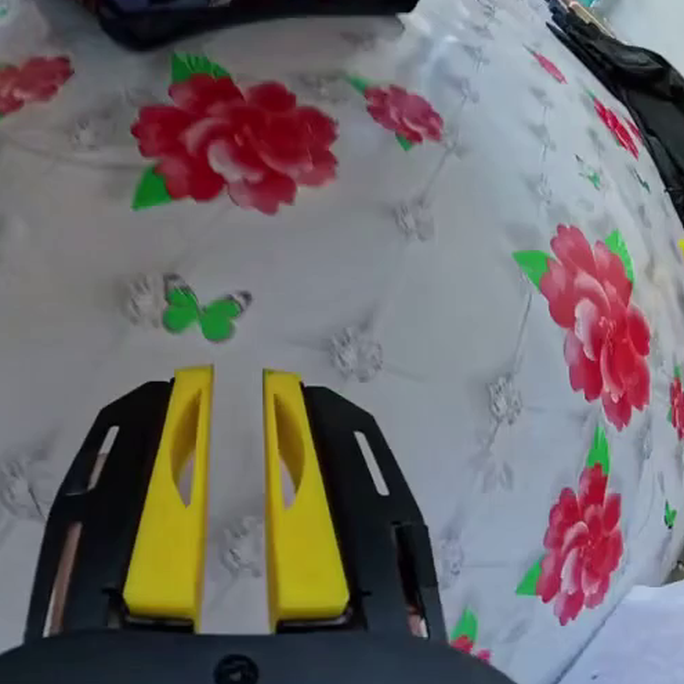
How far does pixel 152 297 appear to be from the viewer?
206 millimetres

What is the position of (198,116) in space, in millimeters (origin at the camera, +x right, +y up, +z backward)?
(-100, 175, -256)

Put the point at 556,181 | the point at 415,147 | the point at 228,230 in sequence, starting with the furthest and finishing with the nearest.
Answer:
the point at 556,181 → the point at 415,147 → the point at 228,230

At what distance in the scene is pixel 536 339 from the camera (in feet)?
1.052

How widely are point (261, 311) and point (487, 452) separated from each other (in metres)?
0.185

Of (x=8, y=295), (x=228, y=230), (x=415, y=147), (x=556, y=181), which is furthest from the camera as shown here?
(x=556, y=181)

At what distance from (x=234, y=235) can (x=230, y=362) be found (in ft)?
0.278

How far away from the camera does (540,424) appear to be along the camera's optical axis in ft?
0.977

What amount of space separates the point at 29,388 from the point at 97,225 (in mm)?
110

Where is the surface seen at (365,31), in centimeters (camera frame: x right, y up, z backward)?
(5.0, 36.2, -38.2)

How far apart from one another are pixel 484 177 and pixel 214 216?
0.875 feet

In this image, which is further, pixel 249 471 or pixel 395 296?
pixel 395 296

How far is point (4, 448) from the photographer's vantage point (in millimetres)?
148

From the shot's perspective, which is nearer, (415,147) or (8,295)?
(8,295)

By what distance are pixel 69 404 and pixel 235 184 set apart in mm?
180

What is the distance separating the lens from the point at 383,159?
1.025 feet

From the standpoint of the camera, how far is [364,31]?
380mm

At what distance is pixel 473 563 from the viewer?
24.4cm

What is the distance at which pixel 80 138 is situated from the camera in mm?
214

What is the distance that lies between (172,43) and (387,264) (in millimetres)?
277

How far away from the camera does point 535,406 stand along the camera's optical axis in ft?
0.984

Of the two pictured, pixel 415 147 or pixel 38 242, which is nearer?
pixel 38 242

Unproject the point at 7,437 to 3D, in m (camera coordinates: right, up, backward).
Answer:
(-0.175, -0.050, -0.150)
